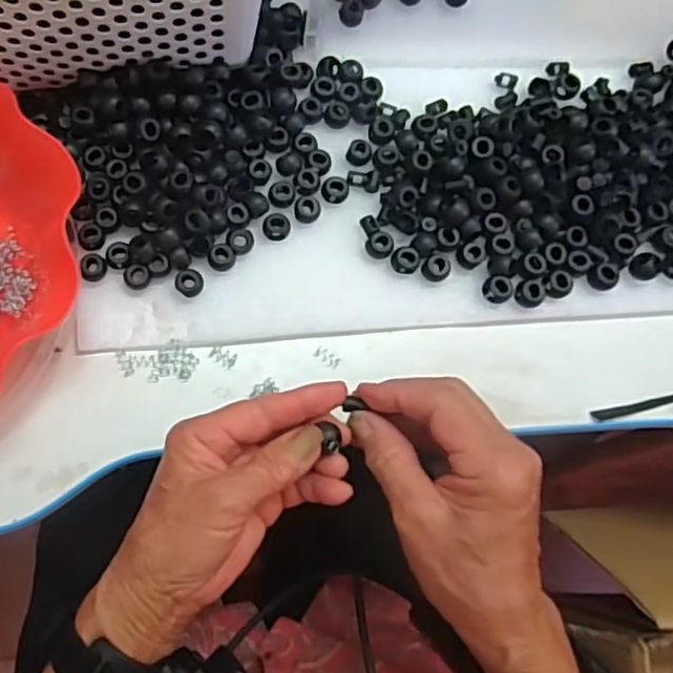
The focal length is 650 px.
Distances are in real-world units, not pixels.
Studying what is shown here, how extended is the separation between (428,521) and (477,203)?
0.208 metres

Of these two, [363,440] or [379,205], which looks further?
[379,205]

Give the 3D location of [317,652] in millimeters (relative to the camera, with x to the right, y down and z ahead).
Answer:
(-17, 216, 458)

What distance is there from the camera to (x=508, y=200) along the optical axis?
17.38 inches

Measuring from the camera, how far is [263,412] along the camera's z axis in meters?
0.344

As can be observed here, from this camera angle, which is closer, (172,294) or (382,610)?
(172,294)

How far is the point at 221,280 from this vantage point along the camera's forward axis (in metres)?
0.409

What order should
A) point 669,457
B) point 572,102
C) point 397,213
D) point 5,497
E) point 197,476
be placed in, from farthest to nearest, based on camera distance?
point 669,457
point 572,102
point 397,213
point 5,497
point 197,476

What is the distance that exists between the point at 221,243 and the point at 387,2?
0.224 metres

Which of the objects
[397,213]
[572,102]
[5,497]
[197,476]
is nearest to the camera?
[197,476]

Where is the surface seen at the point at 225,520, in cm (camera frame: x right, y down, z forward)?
(-5.5, 8.9, 31.3)

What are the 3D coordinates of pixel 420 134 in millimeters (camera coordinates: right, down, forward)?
(53, -137, 455)

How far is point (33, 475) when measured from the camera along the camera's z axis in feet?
1.212

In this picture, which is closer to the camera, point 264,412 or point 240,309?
point 264,412

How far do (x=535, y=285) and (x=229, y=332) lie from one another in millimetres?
196

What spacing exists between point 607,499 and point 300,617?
2.483 feet

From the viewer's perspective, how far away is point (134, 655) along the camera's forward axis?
0.316m

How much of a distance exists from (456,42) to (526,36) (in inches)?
2.02

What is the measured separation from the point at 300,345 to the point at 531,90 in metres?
0.243

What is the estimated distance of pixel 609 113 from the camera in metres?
0.469

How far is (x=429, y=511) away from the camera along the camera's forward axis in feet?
1.051

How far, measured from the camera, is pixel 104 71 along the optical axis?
1.305 ft

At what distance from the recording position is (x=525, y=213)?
0.446 m
